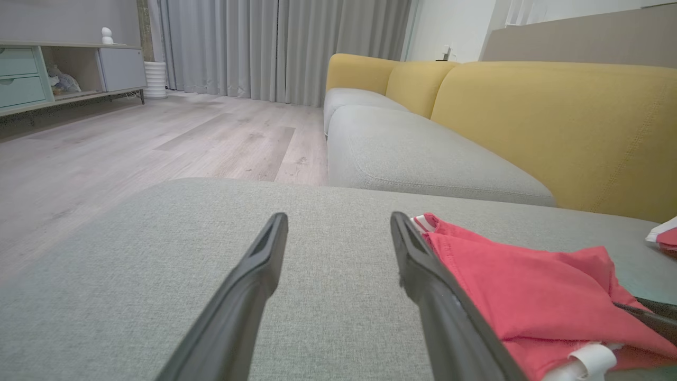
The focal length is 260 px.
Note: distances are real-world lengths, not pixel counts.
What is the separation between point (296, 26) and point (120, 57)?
1.945 metres

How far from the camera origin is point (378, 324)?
0.195 meters

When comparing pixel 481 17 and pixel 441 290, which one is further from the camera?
pixel 481 17

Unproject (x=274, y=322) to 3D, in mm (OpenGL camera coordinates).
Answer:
(-47, -89, -187)

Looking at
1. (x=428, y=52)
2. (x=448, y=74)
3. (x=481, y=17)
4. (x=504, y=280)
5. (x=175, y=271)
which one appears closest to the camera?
(x=504, y=280)

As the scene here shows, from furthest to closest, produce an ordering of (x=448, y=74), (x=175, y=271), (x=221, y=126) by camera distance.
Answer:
(x=221, y=126)
(x=448, y=74)
(x=175, y=271)

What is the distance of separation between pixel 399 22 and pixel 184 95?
2808 mm

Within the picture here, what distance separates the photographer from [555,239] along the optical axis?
0.334 m

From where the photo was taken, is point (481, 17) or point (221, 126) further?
point (221, 126)

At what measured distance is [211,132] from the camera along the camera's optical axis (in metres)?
1.873

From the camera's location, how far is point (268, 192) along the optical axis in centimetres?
38.0

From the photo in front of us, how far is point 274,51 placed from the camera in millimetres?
3219

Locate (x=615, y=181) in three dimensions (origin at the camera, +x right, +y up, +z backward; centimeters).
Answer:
(66.4, 4.8, -58.2)

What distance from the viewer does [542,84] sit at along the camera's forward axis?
79.6 cm

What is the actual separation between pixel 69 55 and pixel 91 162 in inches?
51.25

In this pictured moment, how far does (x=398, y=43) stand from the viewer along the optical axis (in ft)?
10.826

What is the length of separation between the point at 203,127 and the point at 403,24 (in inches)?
109.66

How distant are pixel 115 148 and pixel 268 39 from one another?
8.170ft

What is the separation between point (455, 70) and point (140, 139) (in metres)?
1.891

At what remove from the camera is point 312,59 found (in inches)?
129.91

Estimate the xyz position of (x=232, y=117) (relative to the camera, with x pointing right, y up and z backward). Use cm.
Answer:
(-98.0, 78.5, -238.6)

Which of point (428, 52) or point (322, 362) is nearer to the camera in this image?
point (322, 362)

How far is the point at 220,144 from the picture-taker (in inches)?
65.48
